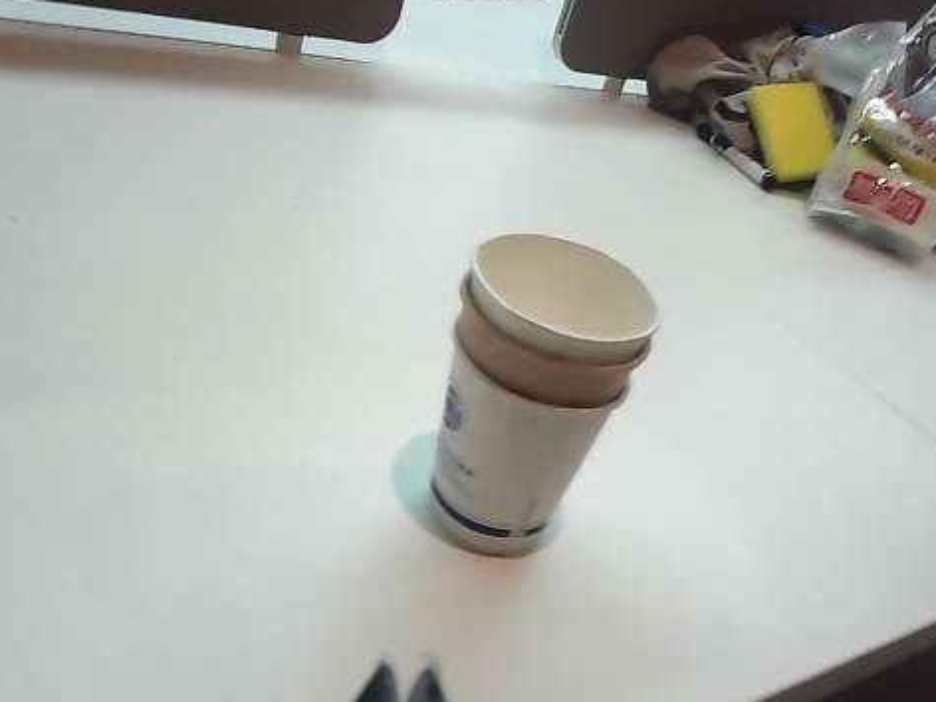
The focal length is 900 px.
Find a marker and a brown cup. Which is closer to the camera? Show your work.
Marker: pixel (708, 135), depth ≈ 100.8 cm
Brown cup: pixel (542, 377), depth ≈ 31.4 cm
Depths: 31.4 < 100.8
Closer: brown cup
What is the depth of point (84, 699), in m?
0.274
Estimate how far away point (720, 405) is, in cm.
52.7
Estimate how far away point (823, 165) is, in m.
0.867
